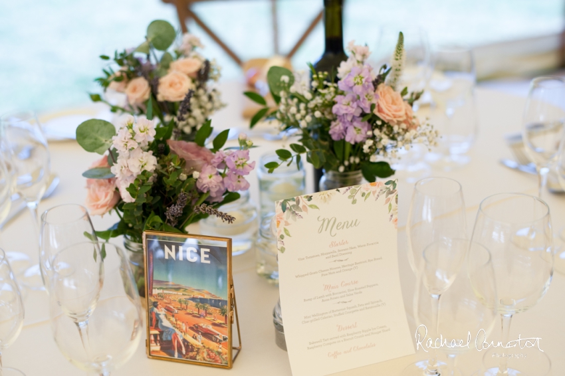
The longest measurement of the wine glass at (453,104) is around 21.8cm.
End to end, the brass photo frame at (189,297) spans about 16.1cm.
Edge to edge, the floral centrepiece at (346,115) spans 23.9cm.
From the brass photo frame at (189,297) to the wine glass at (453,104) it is 67.7cm.
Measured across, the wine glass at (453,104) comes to 7.3cm.
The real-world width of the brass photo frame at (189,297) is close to 10.7cm.
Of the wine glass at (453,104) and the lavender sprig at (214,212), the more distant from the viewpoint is the wine glass.
